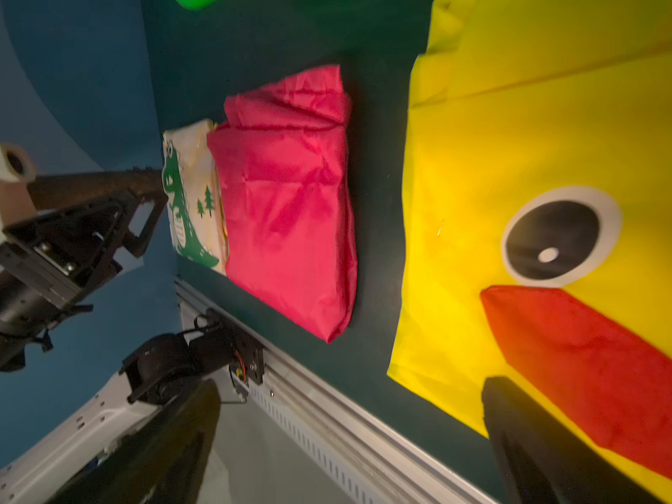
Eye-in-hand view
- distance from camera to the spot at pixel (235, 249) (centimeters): 37.4
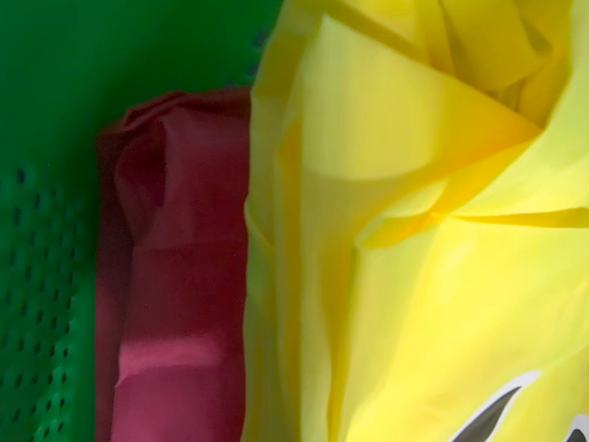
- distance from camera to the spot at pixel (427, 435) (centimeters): 9.6
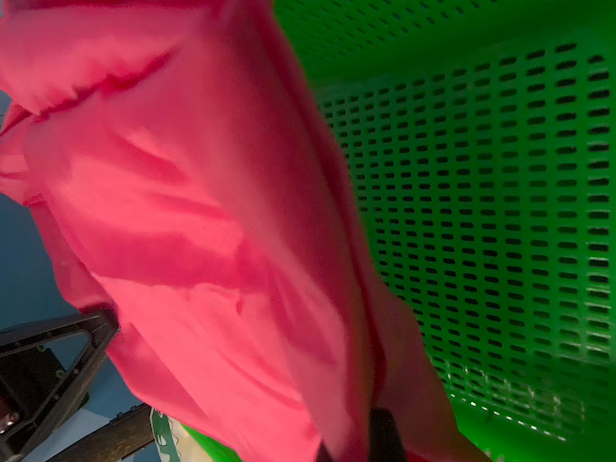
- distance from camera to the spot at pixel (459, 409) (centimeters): 21.0
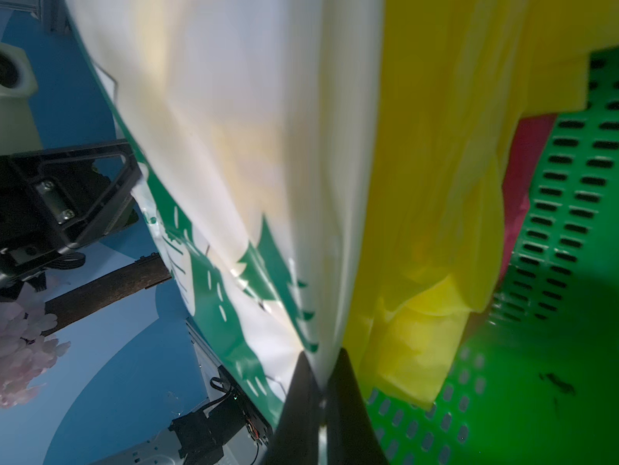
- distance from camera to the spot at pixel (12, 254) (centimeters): 15.9
